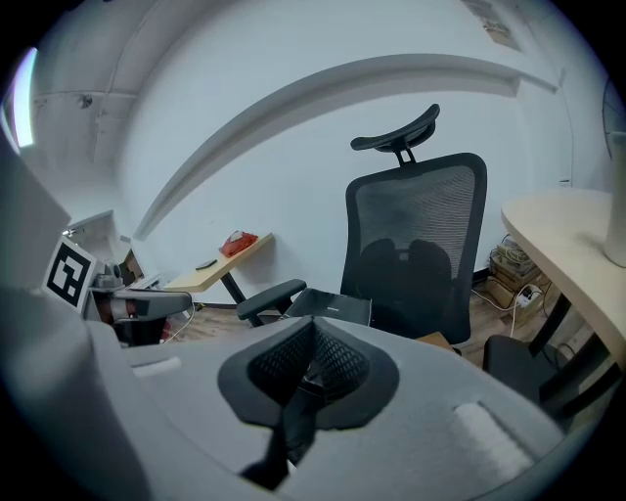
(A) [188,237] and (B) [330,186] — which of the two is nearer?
(B) [330,186]

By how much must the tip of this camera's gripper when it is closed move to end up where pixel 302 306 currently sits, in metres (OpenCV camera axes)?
(-0.028, 0.120, 0.318)

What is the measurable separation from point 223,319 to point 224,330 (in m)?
0.18

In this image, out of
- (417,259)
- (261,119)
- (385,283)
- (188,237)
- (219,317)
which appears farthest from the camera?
(219,317)

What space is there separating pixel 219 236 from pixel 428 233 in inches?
52.30

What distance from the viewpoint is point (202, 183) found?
93.8cm

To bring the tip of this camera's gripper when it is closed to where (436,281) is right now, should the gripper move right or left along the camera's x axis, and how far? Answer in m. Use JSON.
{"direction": "right", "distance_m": 0.348}

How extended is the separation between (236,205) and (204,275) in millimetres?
580

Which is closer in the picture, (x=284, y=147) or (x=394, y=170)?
(x=394, y=170)

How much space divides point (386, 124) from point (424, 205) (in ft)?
1.75

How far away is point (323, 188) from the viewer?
2.576 ft

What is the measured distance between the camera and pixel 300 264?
40.08 inches

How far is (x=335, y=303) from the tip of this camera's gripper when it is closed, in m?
0.36

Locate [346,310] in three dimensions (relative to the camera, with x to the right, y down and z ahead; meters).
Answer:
(0.094, 0.179, 0.405)

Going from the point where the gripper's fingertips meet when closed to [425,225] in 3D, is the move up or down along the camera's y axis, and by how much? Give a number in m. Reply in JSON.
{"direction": "up", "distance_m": 0.124}

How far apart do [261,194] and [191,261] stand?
120.7 centimetres

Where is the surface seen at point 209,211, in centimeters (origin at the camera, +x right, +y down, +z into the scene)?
(-83.5, -29.8, 101.9)

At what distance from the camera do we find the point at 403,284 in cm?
41.6

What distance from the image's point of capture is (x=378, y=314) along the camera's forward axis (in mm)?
481

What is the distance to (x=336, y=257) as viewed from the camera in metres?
0.92

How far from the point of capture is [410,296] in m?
0.40

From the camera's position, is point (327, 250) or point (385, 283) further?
point (327, 250)

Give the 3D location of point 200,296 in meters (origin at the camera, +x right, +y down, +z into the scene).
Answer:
(-1.528, 0.629, 1.639)

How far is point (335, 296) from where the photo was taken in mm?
463

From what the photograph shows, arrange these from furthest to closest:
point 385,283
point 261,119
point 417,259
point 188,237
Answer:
point 188,237 → point 261,119 → point 385,283 → point 417,259

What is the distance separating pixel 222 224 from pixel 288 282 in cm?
86.7

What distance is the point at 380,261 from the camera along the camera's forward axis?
47.8 cm
